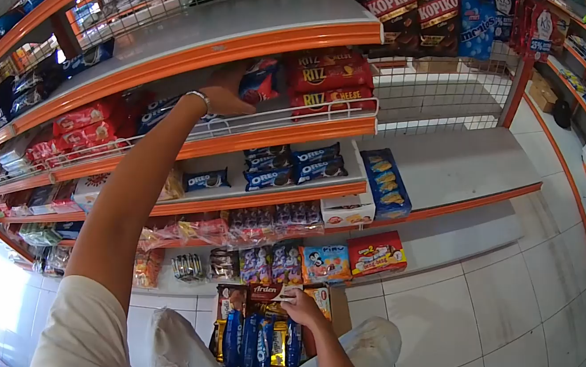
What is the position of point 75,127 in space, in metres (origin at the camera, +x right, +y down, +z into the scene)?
(-0.509, -0.130, 0.479)

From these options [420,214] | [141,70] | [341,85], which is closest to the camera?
[141,70]

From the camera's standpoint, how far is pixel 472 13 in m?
0.499

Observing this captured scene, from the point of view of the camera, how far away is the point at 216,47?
0.378 metres

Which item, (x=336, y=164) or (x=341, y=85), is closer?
(x=341, y=85)

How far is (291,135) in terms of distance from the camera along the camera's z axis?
0.532 m

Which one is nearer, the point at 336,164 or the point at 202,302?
the point at 336,164

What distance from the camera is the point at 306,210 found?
83.2cm

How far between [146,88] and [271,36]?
56.0 cm

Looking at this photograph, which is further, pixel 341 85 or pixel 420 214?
pixel 420 214

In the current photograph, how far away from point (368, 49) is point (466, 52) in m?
0.312

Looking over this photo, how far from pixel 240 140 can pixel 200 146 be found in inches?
3.35

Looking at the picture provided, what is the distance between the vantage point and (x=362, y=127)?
531mm

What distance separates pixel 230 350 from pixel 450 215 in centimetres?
83.2

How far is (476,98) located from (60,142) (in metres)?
1.448

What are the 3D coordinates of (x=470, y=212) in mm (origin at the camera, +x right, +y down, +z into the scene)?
(671, 114, 863)

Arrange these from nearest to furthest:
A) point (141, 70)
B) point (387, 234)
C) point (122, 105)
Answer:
1. point (141, 70)
2. point (122, 105)
3. point (387, 234)

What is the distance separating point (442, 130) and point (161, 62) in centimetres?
111.6

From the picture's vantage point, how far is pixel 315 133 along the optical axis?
532mm

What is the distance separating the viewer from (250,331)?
2.179ft

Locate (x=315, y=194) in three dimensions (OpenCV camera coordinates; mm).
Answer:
(60, 28, 705)

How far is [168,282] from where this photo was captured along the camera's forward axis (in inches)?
40.32

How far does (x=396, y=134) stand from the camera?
1.064 meters
